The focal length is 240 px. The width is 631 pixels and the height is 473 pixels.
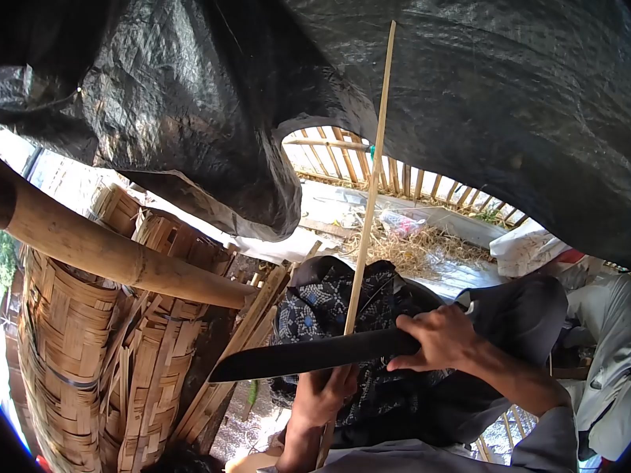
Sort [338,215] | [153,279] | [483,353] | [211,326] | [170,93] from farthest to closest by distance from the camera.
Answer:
[338,215] → [211,326] → [170,93] → [153,279] → [483,353]

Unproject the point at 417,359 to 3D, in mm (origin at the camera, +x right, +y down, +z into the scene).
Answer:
(126, 157, 257)

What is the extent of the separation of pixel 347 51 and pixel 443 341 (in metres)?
0.631

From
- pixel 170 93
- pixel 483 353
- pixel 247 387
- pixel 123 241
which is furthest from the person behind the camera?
pixel 247 387

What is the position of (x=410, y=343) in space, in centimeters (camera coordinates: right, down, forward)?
(12.3, 14.2, 27.9)

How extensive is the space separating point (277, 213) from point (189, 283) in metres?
0.536

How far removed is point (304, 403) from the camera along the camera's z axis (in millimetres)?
226

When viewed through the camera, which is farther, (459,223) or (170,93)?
(459,223)

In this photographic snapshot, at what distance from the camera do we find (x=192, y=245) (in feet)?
1.910

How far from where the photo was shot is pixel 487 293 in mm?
436

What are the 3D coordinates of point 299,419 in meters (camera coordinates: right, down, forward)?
(-0.021, 0.213, 0.222)

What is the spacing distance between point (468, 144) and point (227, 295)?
2.659 ft

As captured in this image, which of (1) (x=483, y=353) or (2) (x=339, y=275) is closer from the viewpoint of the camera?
(1) (x=483, y=353)

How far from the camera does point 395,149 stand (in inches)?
31.21

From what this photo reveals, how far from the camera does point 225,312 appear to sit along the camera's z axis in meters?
0.769

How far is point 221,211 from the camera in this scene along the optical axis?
1233 millimetres

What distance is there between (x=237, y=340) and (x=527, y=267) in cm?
122.9

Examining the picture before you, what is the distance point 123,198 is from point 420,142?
42.40 inches

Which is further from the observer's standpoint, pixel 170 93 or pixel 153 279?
pixel 170 93

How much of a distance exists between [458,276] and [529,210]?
0.535 metres

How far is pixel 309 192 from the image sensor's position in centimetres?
155.3

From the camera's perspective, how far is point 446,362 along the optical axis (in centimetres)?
24.7

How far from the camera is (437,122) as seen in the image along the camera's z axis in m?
0.585
